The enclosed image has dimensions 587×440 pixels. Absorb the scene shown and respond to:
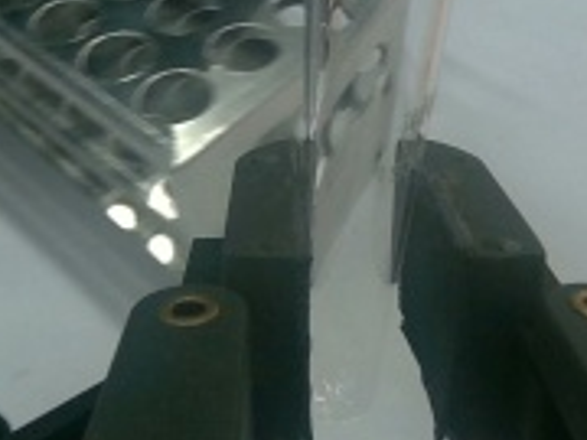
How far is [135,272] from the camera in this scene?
0.752 ft

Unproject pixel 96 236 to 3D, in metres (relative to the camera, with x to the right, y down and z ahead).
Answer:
(-0.066, 0.005, 0.239)

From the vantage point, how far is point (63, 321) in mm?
220

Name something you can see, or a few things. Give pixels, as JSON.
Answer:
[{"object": "clear glass test tube", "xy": [379, 63]}]

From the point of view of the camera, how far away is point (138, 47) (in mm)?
184

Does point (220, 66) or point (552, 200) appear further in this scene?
point (552, 200)

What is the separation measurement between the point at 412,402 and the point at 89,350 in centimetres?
9.6

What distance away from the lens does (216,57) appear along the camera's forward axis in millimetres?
179

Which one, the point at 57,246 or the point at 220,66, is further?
the point at 57,246

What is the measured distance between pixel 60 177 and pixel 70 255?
3.5 cm

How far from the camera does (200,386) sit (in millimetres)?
61

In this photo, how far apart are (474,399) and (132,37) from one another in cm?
14.2

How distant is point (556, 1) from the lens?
0.994ft

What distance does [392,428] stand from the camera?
0.637 feet

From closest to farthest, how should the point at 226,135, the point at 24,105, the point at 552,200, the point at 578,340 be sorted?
the point at 578,340, the point at 226,135, the point at 24,105, the point at 552,200

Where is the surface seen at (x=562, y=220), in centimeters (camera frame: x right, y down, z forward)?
(8.9, 0.0, 23.4)

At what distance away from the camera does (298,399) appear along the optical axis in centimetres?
7.6

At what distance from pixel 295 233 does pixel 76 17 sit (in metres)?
0.142
